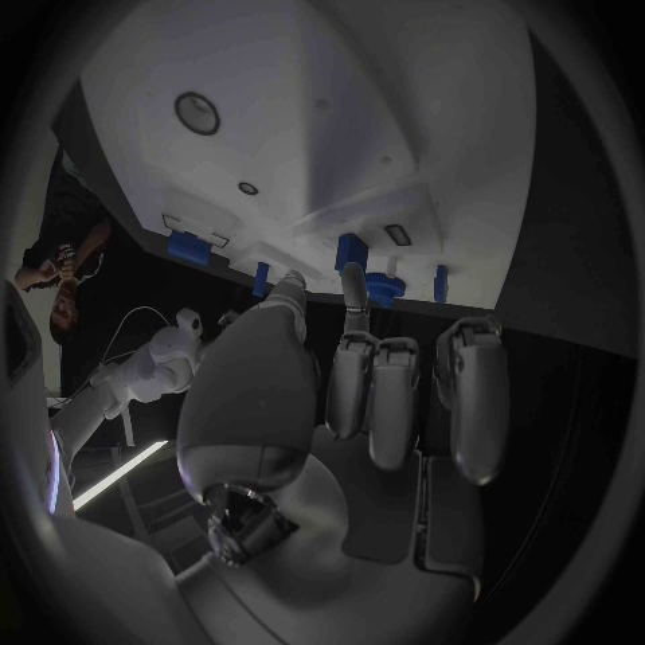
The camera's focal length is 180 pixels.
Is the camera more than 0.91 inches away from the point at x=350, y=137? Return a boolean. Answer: true
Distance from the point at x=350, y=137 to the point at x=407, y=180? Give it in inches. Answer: 1.5
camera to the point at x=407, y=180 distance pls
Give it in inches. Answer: 3.0
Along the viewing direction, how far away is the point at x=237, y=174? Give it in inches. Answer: 3.3
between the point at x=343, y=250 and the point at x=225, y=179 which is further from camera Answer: point at x=343, y=250
